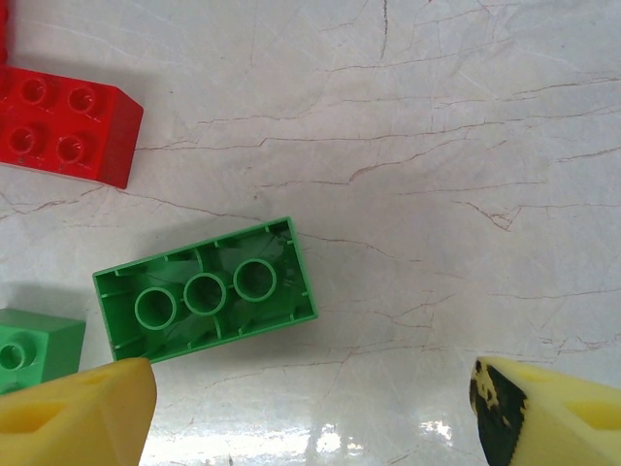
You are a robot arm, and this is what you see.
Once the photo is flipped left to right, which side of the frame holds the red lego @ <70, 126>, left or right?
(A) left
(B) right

B

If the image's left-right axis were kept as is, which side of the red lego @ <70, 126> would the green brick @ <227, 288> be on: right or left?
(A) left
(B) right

B

